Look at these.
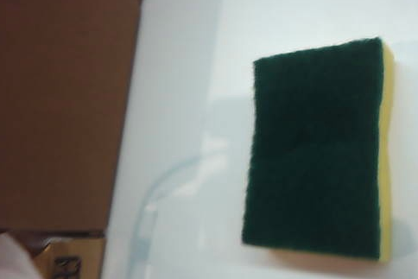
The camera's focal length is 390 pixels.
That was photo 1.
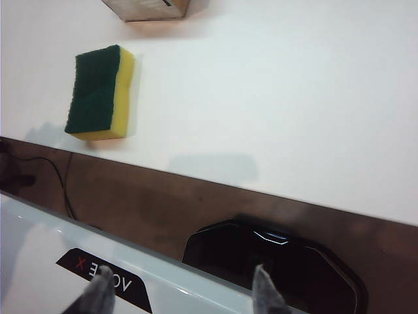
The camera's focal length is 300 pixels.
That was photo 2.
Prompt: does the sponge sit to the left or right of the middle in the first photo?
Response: Right.

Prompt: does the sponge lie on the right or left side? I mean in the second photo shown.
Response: Left.

